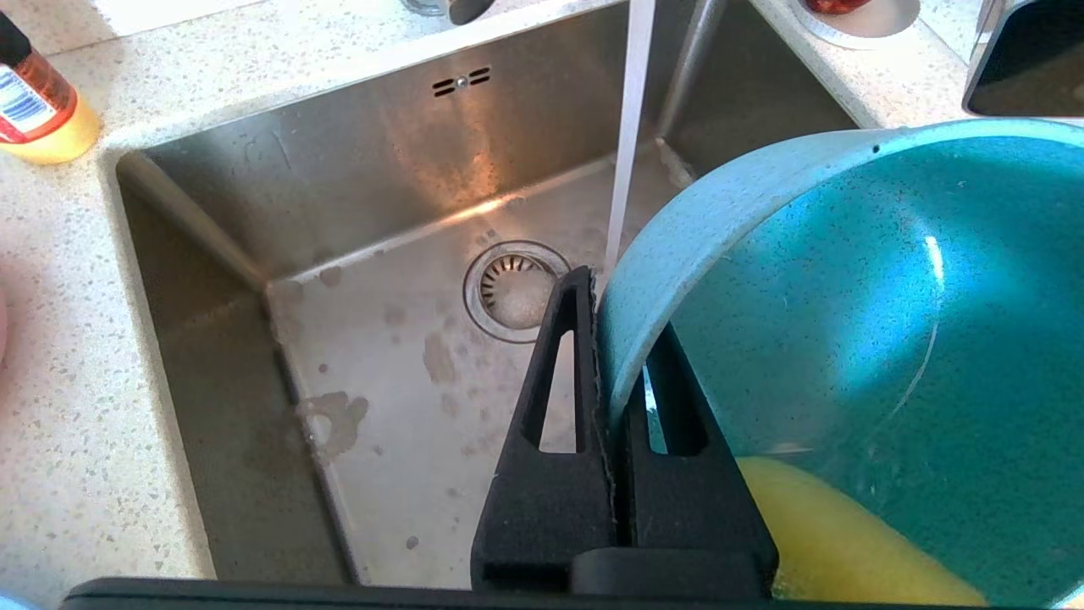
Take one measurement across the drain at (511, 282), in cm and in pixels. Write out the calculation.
Actual span: about 11.1 cm
Edge pixels: (487, 333), (532, 241)
Apparent span = sqrt((532 - 487)^2 + (333 - 241)^2) = 102 px
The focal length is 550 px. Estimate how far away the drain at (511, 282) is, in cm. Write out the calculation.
Depth = focal length * actual span / apparent span = 550 * 11.1 / 102 = 59.9 cm
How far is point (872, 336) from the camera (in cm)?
14.9
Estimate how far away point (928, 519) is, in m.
0.14
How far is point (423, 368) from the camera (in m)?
0.53
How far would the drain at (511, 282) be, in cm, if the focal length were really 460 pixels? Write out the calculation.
Depth = focal length * actual span / apparent span = 460 * 11.1 / 102 = 50.1 cm
